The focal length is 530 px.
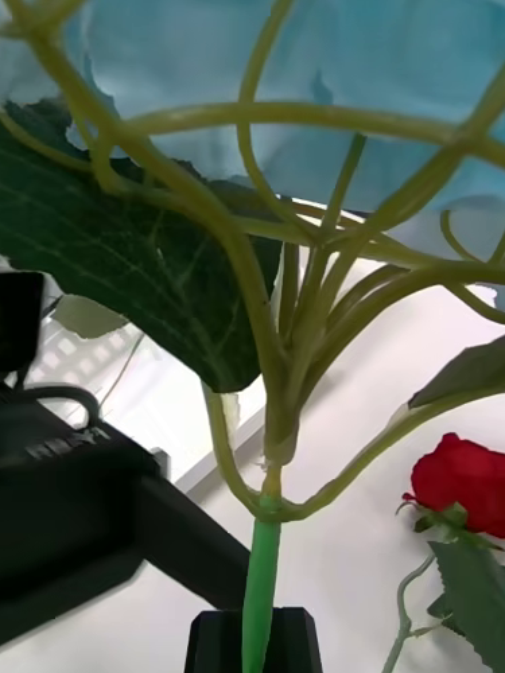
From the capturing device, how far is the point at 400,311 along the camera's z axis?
1.897 feet

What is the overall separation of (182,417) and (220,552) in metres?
0.428

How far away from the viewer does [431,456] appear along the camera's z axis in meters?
0.403

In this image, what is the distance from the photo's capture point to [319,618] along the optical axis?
0.408 metres

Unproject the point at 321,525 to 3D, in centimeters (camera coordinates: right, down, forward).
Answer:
(6.0, 16.6, 45.7)

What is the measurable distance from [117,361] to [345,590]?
417 millimetres

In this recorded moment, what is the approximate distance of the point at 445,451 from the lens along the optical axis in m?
0.394

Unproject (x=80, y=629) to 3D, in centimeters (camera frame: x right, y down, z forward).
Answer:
(-16.3, 27.7, 48.0)

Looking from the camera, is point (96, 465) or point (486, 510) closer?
point (96, 465)

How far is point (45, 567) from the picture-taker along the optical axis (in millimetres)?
171

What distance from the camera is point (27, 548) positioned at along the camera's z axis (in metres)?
0.167

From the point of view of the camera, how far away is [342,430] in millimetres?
510

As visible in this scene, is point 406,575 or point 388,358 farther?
point 388,358

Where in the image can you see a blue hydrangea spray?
[369, 93]

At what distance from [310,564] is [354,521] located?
0.172 feet

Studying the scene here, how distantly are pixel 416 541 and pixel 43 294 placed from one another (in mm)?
362

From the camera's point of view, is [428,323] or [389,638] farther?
[428,323]

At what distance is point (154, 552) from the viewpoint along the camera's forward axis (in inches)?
7.36
